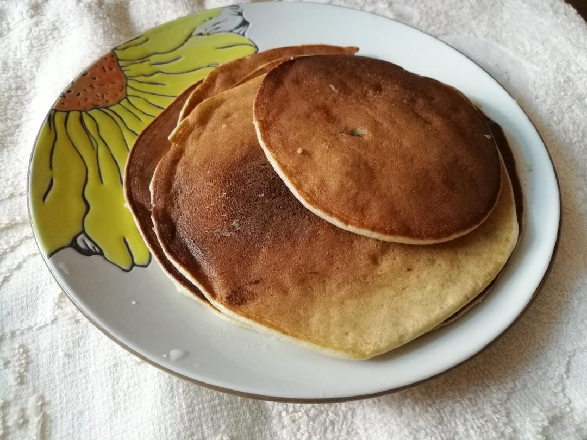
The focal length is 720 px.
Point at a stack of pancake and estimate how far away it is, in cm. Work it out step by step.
Location: (327, 198)
Edges: (127, 168), (518, 227)
Apparent span = √((518 - 127)² + (227 - 168)²) = 395 px
Physical span ≈ 18.2 cm
Distance from the camera = focal length × physical span / apparent span = 720 × 18.2 / 395 = 33.2 cm
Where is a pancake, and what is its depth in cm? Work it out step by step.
Location: (304, 247)
Edges: (151, 185), (460, 308)
Apparent span = √((460 - 151)² + (308 - 185)²) = 333 px
Physical span ≈ 14.9 cm
Distance from the camera = focal length × physical span / apparent span = 720 × 14.9 / 333 = 32.2 cm
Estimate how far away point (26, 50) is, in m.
0.457
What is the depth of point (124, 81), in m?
0.406
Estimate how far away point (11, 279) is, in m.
0.349
